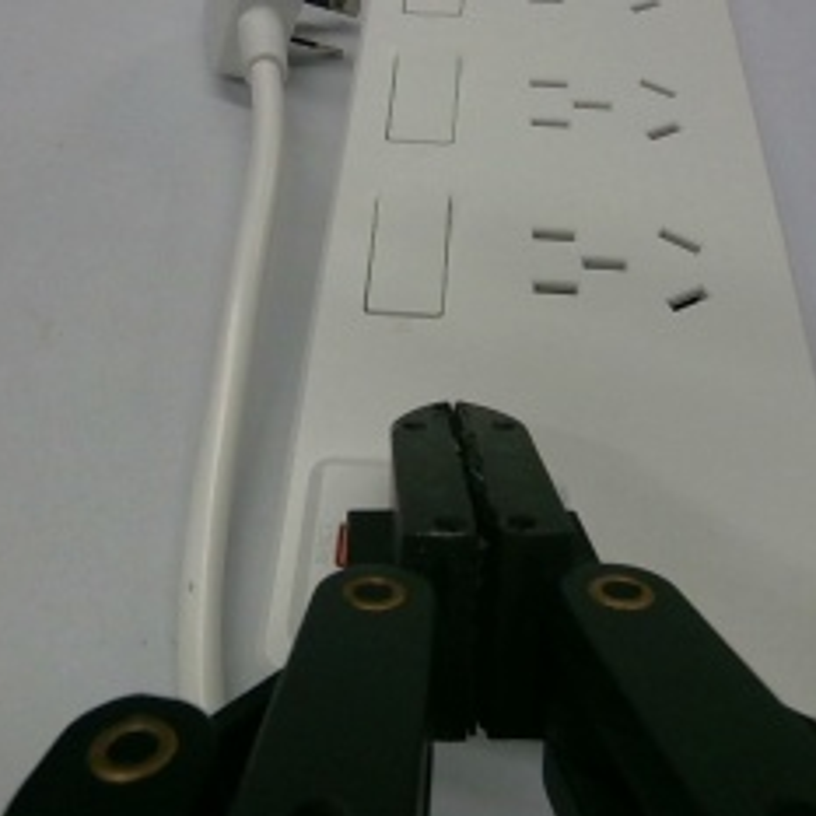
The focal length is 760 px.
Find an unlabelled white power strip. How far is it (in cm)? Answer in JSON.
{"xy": [558, 281], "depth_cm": 13.4}
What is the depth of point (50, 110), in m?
0.195
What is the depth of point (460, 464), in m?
0.087
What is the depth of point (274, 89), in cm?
16.8
